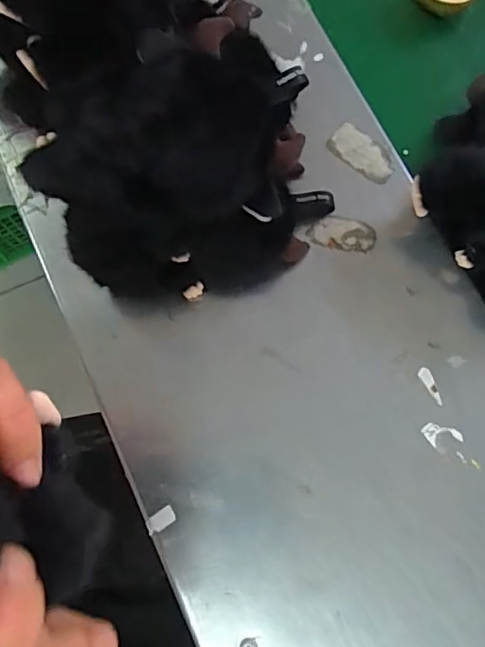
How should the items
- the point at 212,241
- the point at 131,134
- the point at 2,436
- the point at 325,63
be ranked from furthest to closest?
1. the point at 325,63
2. the point at 212,241
3. the point at 131,134
4. the point at 2,436

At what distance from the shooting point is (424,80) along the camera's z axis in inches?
17.94

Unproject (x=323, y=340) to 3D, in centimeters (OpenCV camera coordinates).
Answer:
(4.9, 1.0, 32.1)

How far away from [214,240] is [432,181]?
13.3 centimetres

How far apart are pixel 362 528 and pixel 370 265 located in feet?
0.517

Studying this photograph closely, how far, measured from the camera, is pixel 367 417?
30.7 cm

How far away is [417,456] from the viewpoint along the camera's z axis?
0.987ft

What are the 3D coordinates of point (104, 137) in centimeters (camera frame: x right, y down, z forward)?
(-6.3, -8.6, 25.8)

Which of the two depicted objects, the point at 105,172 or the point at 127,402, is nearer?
the point at 105,172

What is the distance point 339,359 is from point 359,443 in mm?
51

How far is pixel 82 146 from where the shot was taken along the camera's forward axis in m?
0.260

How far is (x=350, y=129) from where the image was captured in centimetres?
36.5

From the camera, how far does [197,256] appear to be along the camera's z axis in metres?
0.309

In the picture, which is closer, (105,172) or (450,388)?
(105,172)

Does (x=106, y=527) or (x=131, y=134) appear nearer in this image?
(x=131, y=134)

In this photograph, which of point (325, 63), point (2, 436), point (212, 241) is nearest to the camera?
point (2, 436)

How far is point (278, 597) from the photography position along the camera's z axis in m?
0.286

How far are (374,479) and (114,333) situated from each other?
17.3cm

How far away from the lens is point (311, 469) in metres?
0.301

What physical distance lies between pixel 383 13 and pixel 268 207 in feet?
0.865

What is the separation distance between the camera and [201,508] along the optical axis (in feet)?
0.984

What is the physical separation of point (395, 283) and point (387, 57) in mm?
231

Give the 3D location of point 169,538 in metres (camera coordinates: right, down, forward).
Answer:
(-0.039, 0.118, 0.295)
